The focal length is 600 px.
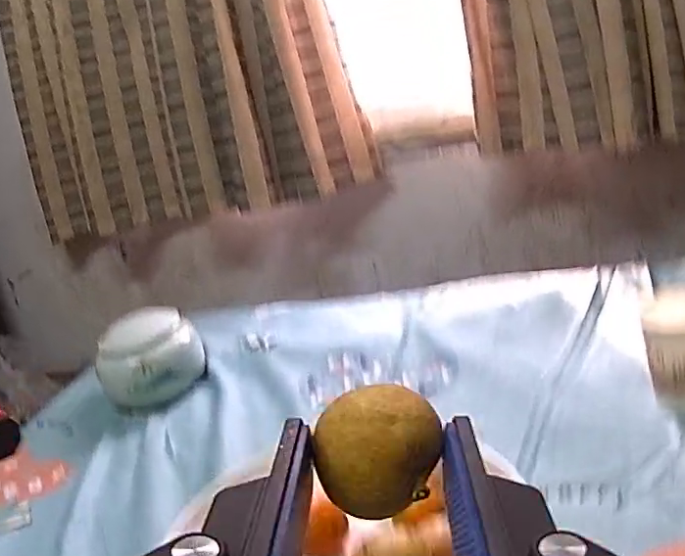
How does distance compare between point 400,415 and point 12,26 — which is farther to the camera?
point 12,26

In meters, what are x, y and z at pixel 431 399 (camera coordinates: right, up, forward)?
(0.084, -0.115, 0.558)

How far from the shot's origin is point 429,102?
3.728 feet

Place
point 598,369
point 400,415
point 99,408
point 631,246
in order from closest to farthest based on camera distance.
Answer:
point 400,415 < point 598,369 < point 99,408 < point 631,246

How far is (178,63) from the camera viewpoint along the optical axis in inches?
44.32

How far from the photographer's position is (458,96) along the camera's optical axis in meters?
1.115

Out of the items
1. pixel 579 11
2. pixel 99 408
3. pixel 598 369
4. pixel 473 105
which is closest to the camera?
pixel 598 369

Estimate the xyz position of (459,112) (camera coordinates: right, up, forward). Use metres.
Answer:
(0.224, 0.324, 1.128)

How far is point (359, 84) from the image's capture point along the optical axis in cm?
116.1

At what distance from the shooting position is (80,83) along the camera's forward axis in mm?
1237

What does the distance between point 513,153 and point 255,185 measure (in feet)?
1.559

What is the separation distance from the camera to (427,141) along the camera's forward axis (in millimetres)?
1163

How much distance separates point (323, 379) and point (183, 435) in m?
0.161

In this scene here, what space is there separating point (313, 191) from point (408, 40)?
1.143 feet

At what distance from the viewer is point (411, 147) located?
1.177 m

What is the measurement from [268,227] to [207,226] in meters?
0.155

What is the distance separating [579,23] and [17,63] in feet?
4.184

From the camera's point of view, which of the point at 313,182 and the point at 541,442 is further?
the point at 313,182

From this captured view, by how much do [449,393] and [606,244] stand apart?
0.738 m

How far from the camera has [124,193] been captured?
1.323 meters

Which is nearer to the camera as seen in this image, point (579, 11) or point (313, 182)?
point (579, 11)

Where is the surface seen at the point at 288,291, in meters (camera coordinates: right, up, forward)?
(-0.123, -0.030, 1.376)

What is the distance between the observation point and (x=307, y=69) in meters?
1.098
